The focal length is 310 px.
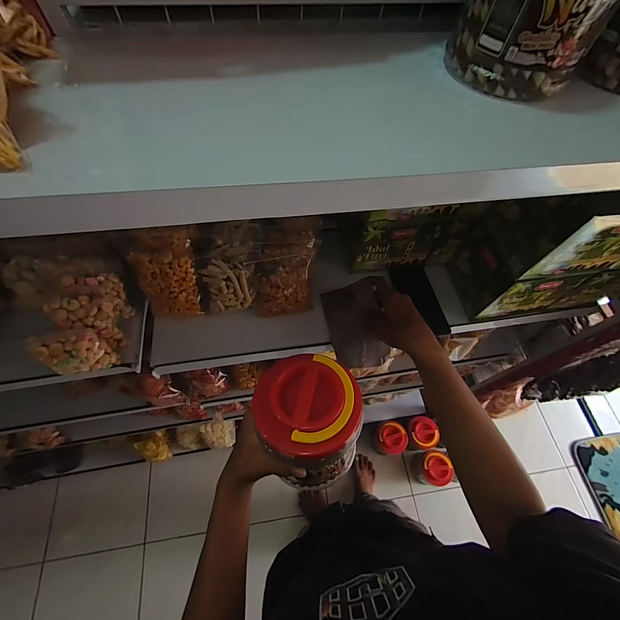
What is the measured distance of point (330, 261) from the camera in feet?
2.300

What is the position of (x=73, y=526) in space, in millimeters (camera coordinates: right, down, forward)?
(-1138, 1044, 1478)

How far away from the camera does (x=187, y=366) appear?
567 millimetres

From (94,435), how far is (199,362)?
789 mm

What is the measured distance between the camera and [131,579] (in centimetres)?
130.7

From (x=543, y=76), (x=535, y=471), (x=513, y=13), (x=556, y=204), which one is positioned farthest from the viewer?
(x=535, y=471)

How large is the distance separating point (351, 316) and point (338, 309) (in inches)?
1.22

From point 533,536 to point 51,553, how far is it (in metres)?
1.983

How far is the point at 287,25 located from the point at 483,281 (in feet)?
1.605

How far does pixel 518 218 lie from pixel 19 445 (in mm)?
1463

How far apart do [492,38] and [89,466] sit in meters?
1.984

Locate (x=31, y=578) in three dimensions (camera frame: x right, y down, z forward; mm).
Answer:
(-1272, 1228, 1402)

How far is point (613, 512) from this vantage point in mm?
1523

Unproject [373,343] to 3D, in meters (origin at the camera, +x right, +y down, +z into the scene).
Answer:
(0.115, 0.060, 0.554)

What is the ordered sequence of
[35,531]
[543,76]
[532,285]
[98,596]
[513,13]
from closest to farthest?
[513,13], [543,76], [532,285], [98,596], [35,531]

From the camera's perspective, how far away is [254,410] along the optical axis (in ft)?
1.279

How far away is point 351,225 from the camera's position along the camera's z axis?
667mm

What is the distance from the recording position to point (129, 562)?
4.351 feet

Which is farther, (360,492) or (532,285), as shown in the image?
(360,492)

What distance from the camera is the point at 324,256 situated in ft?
2.293

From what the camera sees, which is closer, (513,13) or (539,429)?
(513,13)

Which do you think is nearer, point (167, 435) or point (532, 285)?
point (532, 285)

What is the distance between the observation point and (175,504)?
4.865 feet
